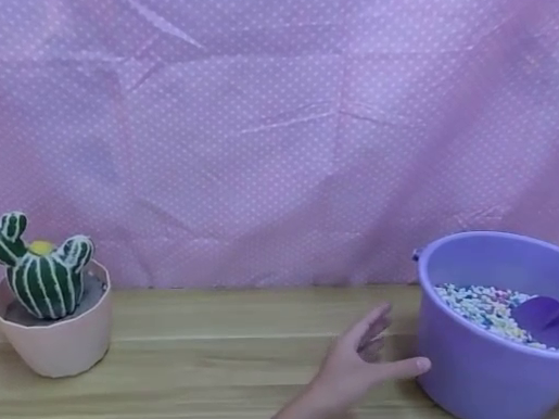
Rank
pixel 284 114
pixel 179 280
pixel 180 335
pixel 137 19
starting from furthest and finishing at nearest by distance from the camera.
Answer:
pixel 179 280 → pixel 180 335 → pixel 284 114 → pixel 137 19

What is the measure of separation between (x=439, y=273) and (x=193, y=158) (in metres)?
0.341

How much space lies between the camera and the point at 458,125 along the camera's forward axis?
65.0 cm

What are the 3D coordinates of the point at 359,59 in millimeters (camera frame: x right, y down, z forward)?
(89, -188, 577)

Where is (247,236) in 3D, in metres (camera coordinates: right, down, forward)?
(-0.045, 0.042, 0.700)

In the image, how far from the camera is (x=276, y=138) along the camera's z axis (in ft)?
2.063

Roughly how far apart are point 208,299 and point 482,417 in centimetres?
38.5

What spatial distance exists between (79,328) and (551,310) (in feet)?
1.749

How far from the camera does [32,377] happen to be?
1.956ft

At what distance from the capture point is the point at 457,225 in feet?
2.419

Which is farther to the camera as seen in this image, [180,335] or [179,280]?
[179,280]

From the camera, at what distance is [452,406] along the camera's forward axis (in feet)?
1.916

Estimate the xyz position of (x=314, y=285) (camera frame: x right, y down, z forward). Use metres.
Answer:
(0.054, 0.132, 0.792)

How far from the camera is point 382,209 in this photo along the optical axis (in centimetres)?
69.0

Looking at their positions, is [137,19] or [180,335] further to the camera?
[180,335]

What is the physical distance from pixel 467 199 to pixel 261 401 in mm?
404

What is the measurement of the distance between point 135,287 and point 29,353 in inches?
8.10

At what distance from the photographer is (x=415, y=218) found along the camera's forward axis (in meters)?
0.728

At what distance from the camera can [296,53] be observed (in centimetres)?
57.0

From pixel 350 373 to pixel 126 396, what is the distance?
0.266m

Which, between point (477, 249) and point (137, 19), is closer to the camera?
point (137, 19)

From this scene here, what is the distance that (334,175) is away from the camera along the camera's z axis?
0.641 m

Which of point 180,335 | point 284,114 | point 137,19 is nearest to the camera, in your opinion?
point 137,19
